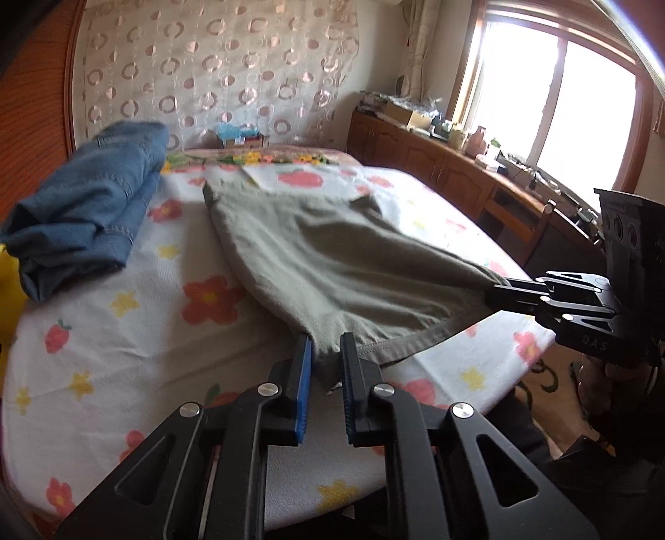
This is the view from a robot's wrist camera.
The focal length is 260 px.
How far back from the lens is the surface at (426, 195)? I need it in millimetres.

Roughly 446 mm

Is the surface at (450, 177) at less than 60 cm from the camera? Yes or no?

No

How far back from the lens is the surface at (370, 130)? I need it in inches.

Roughly 70.0 in

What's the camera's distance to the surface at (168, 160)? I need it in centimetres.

Roughly 97.0 cm

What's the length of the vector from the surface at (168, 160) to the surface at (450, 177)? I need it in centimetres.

Roughly 152.7 cm

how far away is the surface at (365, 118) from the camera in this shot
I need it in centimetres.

Roughly 179.9 cm

